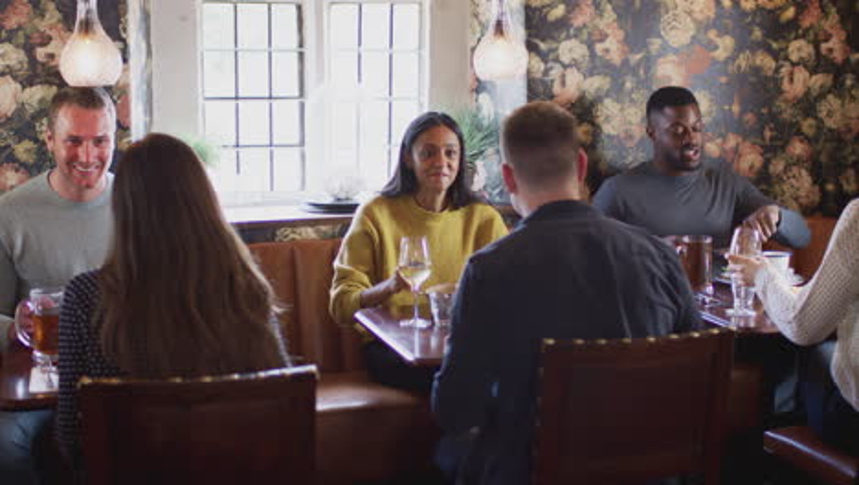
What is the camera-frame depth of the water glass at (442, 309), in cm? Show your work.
Edge pixels: (441, 292), (441, 327)
Physical size across the line of sight ~ 9.5 cm
Apparent size = 327 - 292 = 35 px
Focal length ~ 940 px
Distance = focal length * physical size / apparent size = 940 * 9.5 / 35 = 255.1 cm
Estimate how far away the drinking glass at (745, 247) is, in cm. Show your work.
Edge pixels: (747, 226), (737, 316)
Physical size across the line of sight ~ 24.9 cm
Apparent size = sqrt((747 - 737)**2 + (316 - 226)**2) = 91 px
Distance = focal length * physical size / apparent size = 940 * 24.9 / 91 = 257.2 cm
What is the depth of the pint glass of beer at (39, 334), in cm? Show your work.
Edge pixels: (49, 288), (42, 369)
Physical size across the line of sight ~ 17.8 cm
Apparent size = sqrt((49 - 42)**2 + (369 - 288)**2) = 81 px
Distance = focal length * physical size / apparent size = 940 * 17.8 / 81 = 206.6 cm
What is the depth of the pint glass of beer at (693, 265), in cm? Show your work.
Edge pixels: (698, 235), (698, 293)
Physical size across the line of sight ~ 17.3 cm
Apparent size = 293 - 235 = 58 px
Distance = focal length * physical size / apparent size = 940 * 17.3 / 58 = 280.4 cm
